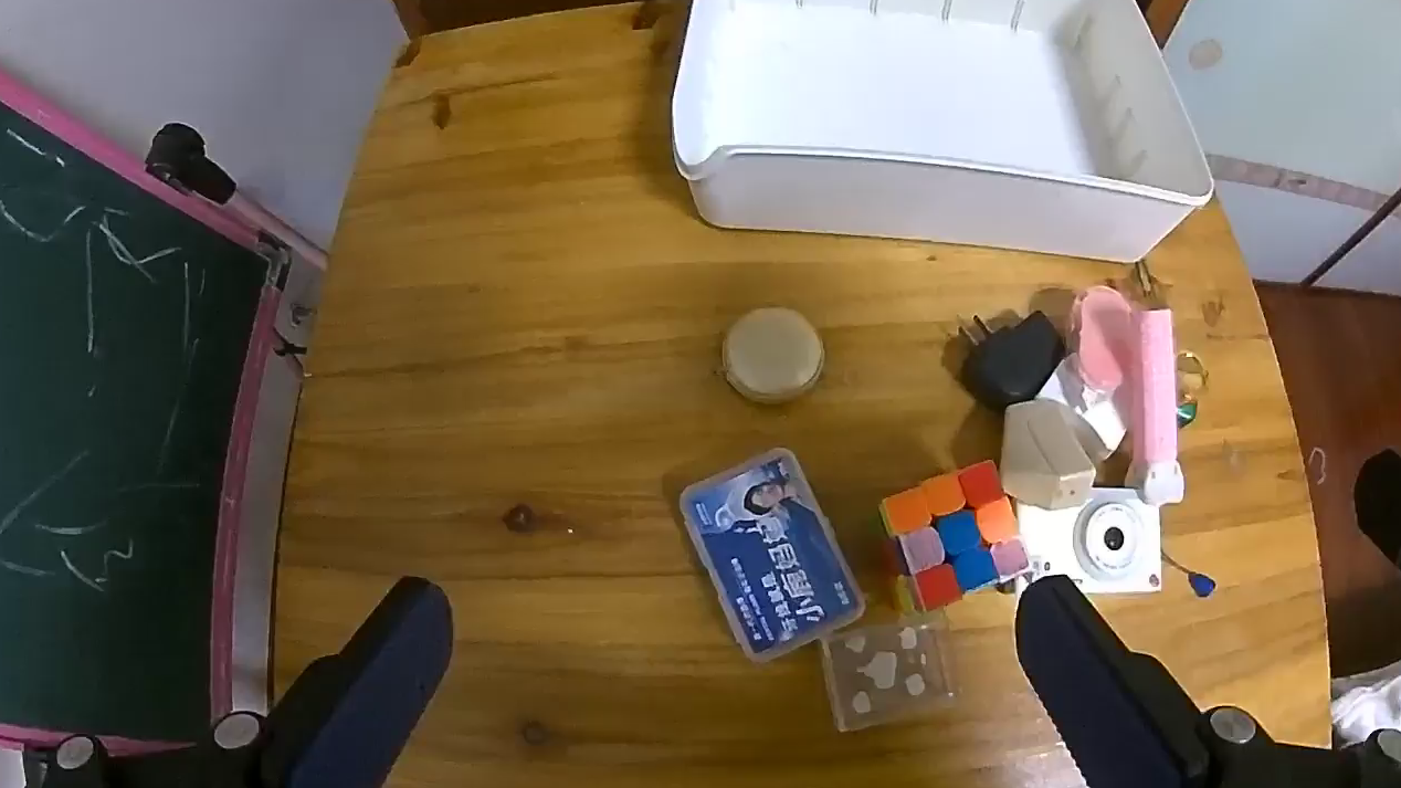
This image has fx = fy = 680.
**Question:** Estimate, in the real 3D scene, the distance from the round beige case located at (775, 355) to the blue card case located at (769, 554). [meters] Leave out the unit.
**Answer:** 0.106

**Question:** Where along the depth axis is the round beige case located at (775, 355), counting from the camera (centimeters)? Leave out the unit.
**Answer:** 34.9

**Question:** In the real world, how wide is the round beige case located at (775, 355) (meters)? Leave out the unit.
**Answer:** 0.053

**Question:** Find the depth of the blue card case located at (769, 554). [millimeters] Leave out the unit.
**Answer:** 295

